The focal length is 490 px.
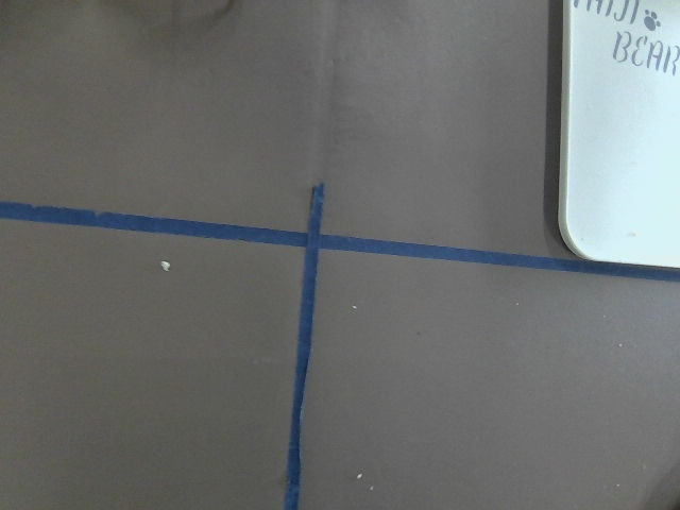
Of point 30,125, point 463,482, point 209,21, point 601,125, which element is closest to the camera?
point 30,125

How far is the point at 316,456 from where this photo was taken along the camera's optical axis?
32.8 centimetres

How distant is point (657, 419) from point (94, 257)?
1.520 ft

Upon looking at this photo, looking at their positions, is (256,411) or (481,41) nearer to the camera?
(256,411)

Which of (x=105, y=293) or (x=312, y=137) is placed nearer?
(x=105, y=293)

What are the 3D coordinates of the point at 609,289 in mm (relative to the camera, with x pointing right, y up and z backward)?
(226, -27, -416)

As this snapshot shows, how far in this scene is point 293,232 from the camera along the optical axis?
330mm

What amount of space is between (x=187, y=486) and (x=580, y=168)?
0.378m

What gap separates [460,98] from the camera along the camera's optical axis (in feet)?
1.238

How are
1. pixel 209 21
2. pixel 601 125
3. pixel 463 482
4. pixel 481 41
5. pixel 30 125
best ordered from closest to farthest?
pixel 30 125 < pixel 209 21 < pixel 463 482 < pixel 481 41 < pixel 601 125

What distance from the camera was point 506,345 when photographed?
380 millimetres

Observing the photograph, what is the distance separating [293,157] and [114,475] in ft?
0.734

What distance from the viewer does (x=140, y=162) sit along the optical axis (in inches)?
11.85

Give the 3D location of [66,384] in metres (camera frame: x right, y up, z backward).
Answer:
(-0.157, -0.072, -0.282)

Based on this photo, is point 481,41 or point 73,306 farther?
point 481,41

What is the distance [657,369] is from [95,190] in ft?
1.522

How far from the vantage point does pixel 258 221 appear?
323mm

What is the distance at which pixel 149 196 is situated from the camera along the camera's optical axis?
0.302m

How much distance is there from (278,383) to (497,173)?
228mm

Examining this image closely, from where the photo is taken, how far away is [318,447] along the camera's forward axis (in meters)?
0.328

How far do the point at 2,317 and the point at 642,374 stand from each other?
0.477 m

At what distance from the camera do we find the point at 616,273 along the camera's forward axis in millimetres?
419

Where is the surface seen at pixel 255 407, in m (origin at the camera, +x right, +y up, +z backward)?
(-0.054, -0.096, -0.316)
